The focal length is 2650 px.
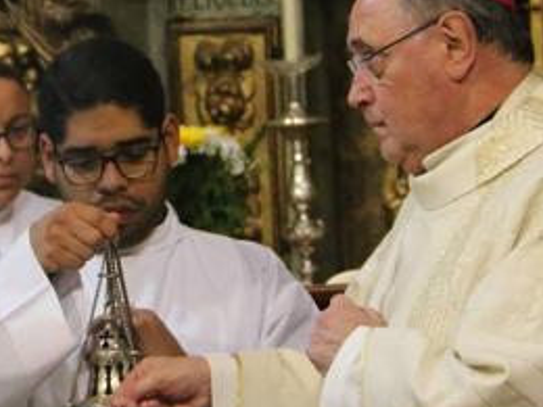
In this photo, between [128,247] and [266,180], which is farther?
[266,180]

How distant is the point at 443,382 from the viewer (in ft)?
14.5

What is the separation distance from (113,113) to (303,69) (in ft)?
2.65

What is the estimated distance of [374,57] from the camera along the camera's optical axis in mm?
4784

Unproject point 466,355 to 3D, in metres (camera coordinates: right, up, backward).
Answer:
(0.32, -0.25, -4.41)

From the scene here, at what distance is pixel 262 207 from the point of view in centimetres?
724

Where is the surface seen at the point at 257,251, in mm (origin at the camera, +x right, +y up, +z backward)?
(-30, -105, -5796)

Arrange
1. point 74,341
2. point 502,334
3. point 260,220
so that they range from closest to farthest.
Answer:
point 502,334
point 74,341
point 260,220

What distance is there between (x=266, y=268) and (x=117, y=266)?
0.86 m

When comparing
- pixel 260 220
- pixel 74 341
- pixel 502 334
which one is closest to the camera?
pixel 502 334

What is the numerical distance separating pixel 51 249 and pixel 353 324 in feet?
2.58

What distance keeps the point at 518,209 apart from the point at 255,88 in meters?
2.75

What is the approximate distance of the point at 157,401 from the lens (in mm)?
4859

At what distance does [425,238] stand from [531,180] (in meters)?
0.38

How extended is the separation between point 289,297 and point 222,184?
1025 mm

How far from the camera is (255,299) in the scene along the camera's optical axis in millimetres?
5689

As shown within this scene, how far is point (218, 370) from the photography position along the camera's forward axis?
16.4ft

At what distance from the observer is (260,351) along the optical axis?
5126 millimetres

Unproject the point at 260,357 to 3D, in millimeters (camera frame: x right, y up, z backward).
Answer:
(-22, -296, -5071)

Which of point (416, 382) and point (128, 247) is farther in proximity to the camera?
point (128, 247)

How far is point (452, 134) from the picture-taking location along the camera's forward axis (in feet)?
15.8

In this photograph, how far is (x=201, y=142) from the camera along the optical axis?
658cm

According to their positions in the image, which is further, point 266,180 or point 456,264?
point 266,180
